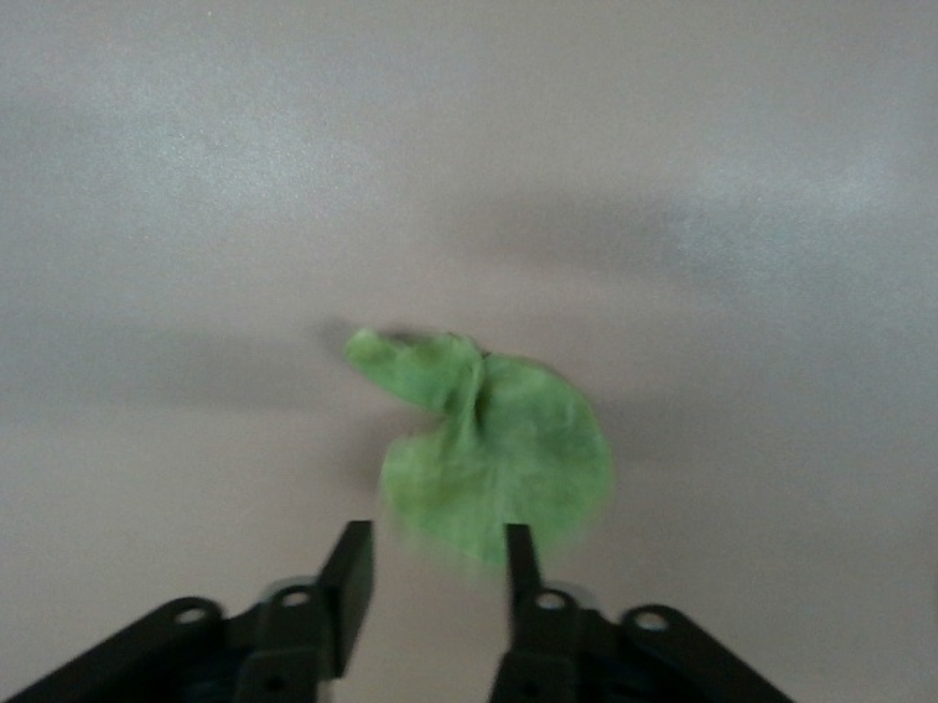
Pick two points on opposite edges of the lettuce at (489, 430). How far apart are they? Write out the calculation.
Real size ≈ 10.7 cm
Edge pixels: (384, 460), (588, 404)
Apparent size = √((588 − 384)² + (460 − 404)²) = 212 px
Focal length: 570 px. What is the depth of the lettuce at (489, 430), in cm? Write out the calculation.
Depth = focal length × real size / apparent size = 570 × 10.7 / 212 = 28.8 cm
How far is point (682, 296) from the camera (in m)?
0.274
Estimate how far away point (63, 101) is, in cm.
24.0
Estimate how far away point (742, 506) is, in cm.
30.7
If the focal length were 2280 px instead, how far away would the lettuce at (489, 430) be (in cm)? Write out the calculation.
Depth = focal length × real size / apparent size = 2280 × 10.7 / 212 = 115.1 cm
